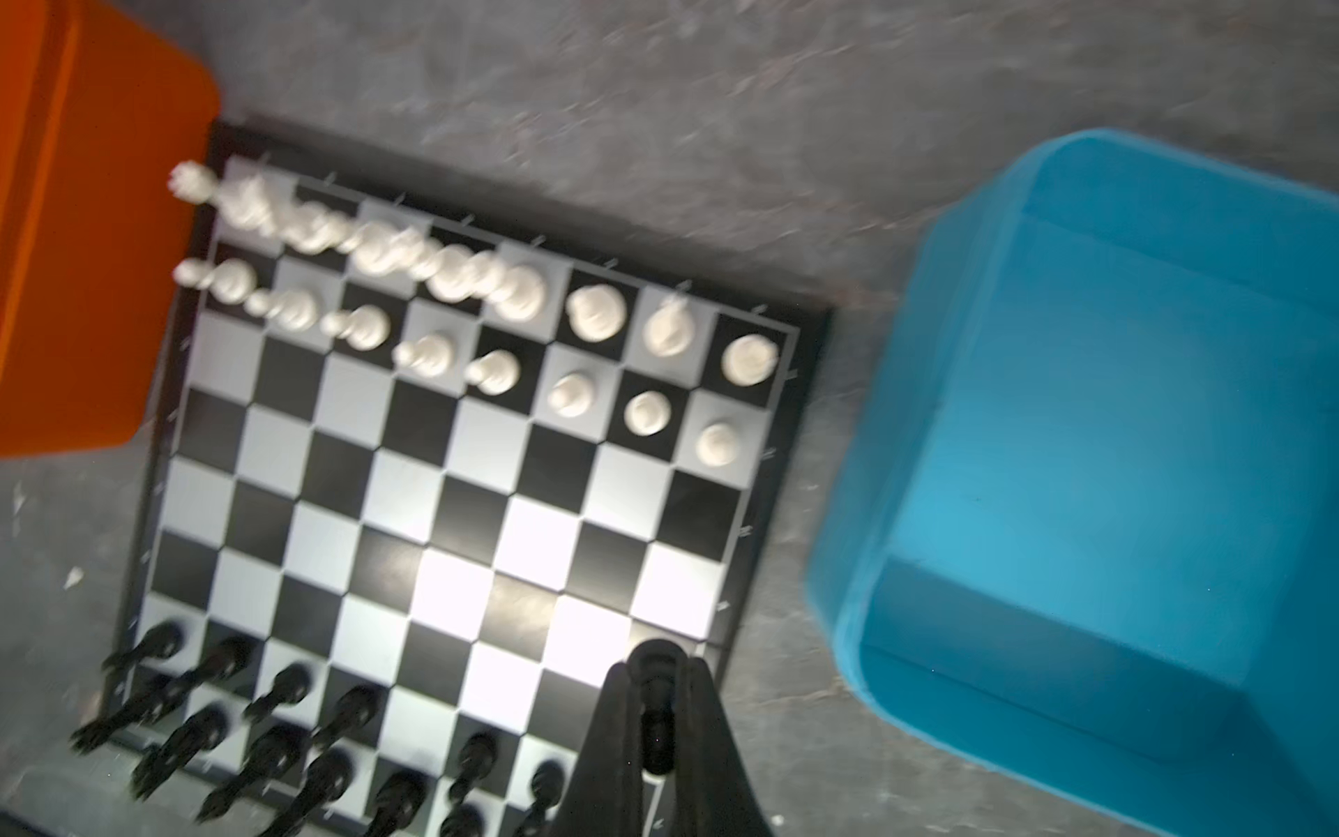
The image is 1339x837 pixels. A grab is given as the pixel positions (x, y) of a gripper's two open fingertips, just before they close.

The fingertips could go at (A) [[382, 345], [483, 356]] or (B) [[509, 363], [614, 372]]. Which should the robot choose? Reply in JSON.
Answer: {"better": "A", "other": "misses"}

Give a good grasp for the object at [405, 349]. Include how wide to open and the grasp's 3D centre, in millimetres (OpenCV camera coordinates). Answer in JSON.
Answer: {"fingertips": [[418, 315], [444, 391]], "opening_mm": 31, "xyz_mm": [-92, -23, 194]}

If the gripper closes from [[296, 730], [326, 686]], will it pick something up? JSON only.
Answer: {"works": false, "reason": "slips"}

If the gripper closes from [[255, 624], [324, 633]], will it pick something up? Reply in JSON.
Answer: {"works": false, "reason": "misses"}

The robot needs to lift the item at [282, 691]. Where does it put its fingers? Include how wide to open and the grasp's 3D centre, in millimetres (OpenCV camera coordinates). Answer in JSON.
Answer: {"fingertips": [[255, 682], [323, 691]], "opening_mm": 32, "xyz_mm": [-163, 114, 209]}

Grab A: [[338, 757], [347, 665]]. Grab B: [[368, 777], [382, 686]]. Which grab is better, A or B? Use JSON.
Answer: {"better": "A", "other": "slips"}

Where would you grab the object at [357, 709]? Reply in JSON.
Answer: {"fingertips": [[341, 743], [361, 679]]}

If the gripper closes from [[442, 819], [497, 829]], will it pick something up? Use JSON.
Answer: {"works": false, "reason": "misses"}

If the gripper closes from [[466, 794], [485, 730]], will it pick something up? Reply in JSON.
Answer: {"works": true}

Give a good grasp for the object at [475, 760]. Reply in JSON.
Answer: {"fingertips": [[461, 815], [491, 709]]}

